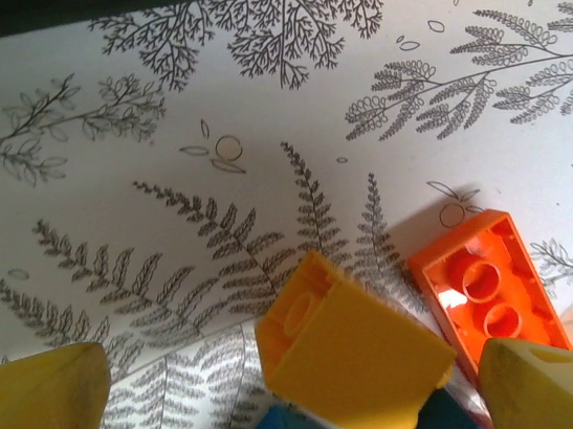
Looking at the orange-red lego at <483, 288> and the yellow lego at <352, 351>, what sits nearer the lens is the yellow lego.
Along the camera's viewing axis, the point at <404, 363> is 10.0 cm out.
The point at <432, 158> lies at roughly 12.7 cm from the camera.
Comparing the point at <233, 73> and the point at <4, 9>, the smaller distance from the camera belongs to the point at <4, 9>.
